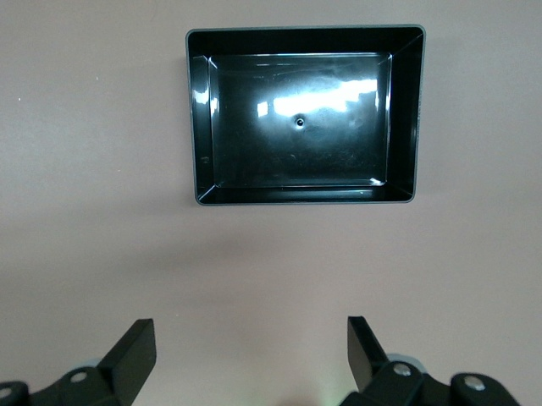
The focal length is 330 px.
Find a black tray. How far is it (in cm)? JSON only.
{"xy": [306, 112], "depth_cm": 54.9}
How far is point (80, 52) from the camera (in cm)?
53.3
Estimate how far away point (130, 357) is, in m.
0.124
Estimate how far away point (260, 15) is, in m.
0.521
